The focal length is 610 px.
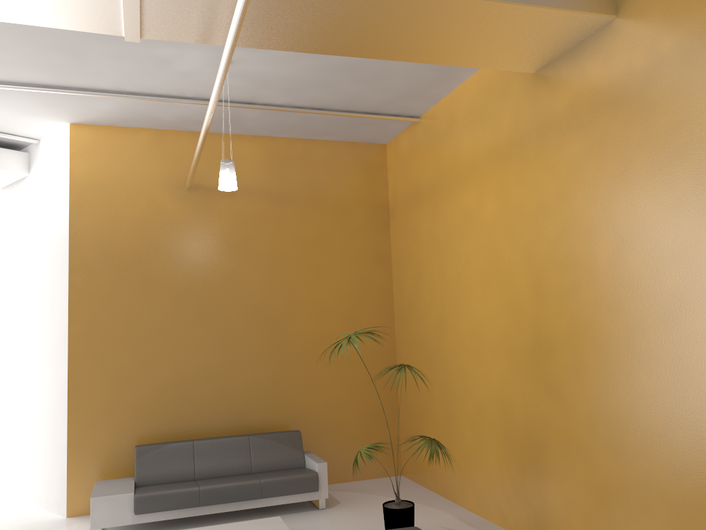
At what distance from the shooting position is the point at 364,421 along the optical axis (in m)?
7.99

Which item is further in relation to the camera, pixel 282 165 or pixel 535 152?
pixel 282 165

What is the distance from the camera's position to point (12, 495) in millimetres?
7760

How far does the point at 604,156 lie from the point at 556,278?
1.07 meters

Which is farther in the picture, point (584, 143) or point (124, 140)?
point (124, 140)

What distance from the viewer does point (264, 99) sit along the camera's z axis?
22.2 ft

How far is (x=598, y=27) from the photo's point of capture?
4536 mm

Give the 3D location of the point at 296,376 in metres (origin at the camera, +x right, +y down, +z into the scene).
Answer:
(-0.71, 1.42, 7.77)

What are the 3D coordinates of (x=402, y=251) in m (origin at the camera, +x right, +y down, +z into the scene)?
(0.65, -0.18, 8.04)

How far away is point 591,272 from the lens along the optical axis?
4.66m

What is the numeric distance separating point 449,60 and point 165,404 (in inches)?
197

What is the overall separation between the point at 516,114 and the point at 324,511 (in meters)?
4.54

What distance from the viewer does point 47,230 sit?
7.49 meters

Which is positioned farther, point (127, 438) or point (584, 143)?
point (127, 438)

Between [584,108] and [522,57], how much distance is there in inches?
26.7

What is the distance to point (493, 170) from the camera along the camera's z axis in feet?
19.5

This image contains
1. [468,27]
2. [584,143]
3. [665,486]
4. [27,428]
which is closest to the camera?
[665,486]

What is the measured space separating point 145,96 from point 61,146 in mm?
1616

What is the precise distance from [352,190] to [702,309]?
520 cm

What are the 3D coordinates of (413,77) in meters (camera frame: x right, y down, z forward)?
(0.62, -1.94, 6.33)

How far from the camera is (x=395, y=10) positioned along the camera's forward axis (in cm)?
410

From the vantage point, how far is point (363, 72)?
614 centimetres

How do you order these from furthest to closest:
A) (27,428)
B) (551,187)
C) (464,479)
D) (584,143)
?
1. (27,428)
2. (464,479)
3. (551,187)
4. (584,143)
